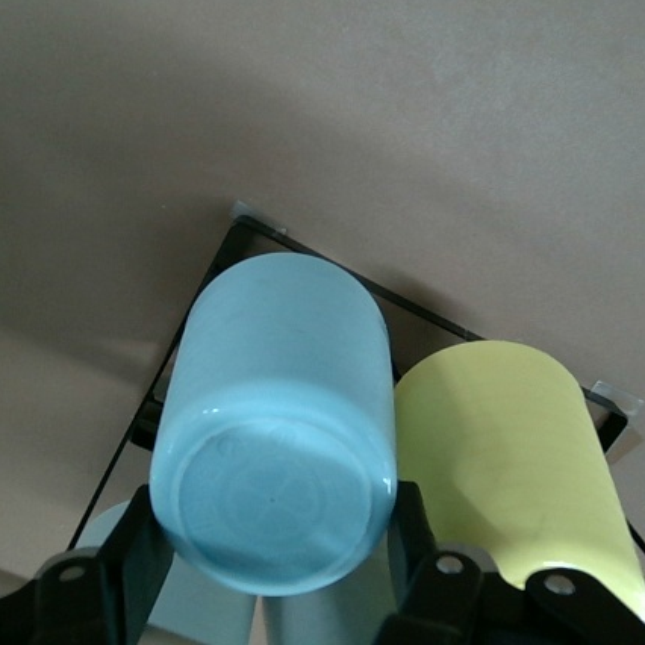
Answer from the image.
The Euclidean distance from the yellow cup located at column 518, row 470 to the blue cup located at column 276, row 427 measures 7.9 centimetres.
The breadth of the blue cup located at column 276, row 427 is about 5.5 centimetres.
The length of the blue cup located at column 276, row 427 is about 9.4 centimetres.
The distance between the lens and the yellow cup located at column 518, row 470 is 16.5 centimetres.
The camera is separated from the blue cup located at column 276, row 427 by 12.5 centimetres.
